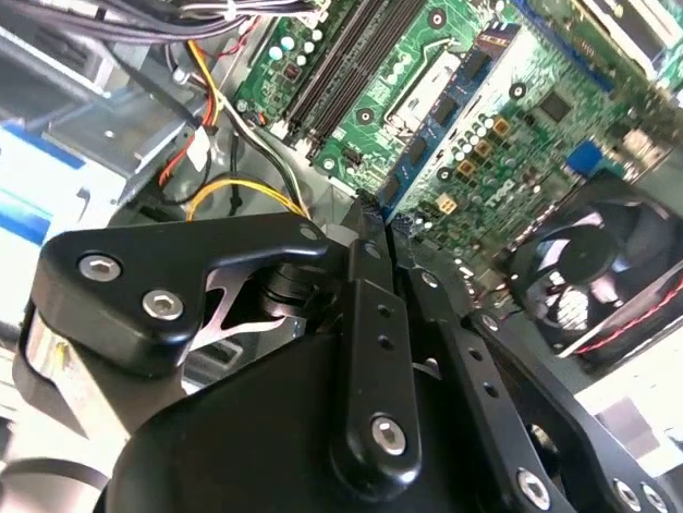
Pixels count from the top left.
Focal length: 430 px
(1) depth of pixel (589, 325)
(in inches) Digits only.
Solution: 8.9
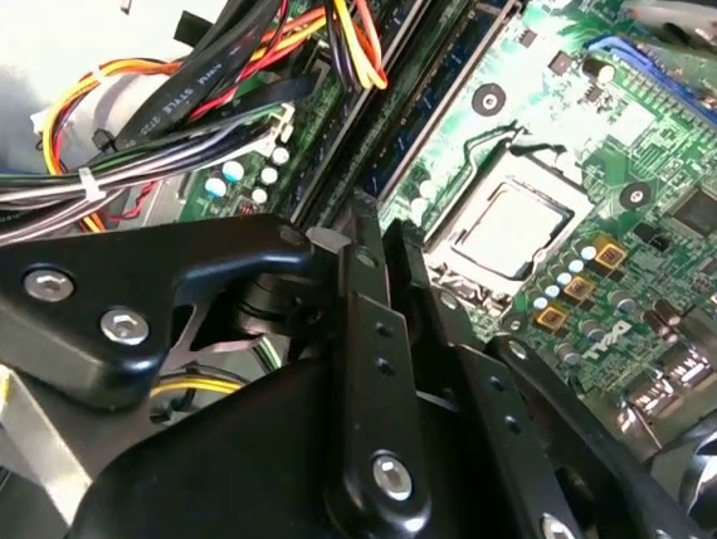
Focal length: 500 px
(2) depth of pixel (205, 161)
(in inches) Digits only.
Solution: 5.2
